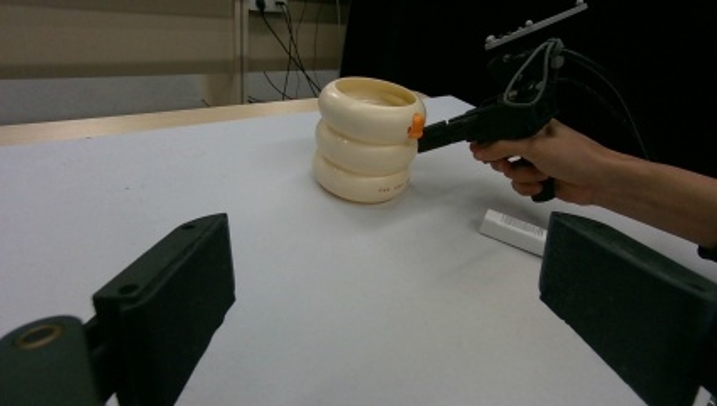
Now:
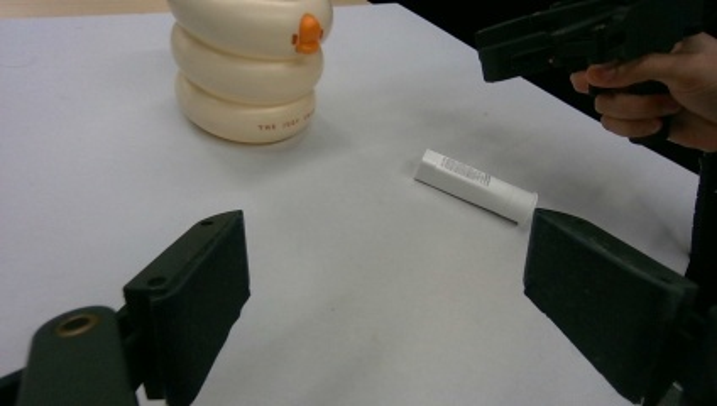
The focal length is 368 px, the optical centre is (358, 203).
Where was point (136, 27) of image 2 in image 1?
[272, 123]
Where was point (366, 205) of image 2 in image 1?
[449, 249]
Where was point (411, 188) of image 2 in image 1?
[480, 239]
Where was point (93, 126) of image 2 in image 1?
[258, 189]
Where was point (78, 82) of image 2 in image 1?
[244, 160]
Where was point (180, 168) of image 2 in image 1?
[316, 218]
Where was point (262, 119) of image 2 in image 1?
[374, 184]
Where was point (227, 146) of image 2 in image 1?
[345, 204]
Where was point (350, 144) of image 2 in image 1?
[433, 205]
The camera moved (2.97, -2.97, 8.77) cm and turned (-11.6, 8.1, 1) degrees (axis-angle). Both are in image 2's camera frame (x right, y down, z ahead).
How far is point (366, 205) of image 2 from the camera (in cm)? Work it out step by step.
Same point in image 1: (449, 249)
Lens distortion: small
With the camera's turn undone = (449, 249) rotated by (11.6, -8.1, -1) degrees = (395, 173)
Shift in y = 173 - 205 = -32 px
Pixels from centre = 173 - 203 = -30 px
Depth = (focal length · move down - pixels from centre · move ahead) / shift = (368 · (-2.97) - (-30) · 8.77) / (-32) = (-1092.96 - (-263.1)) / (-32) = -829.86 / (-32) = 25.9 cm
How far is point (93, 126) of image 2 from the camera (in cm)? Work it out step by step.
Same point in image 1: (258, 189)
Lens distortion: small
With the camera's turn undone = (258, 189) rotated by (11.6, -8.1, -1) degrees = (194, 112)
Shift in x = 194 - 93 = 101 px
Pixels from centre = 194 - 358 = -164 px
Depth = (focal length · move right - pixels from centre · move ahead) / shift = (368 · 2.97 - (-164) · 8.77) / 101 = (1092.96 - (-1438.28)) / 101 = 2531.24 / 101 = 25.1 cm
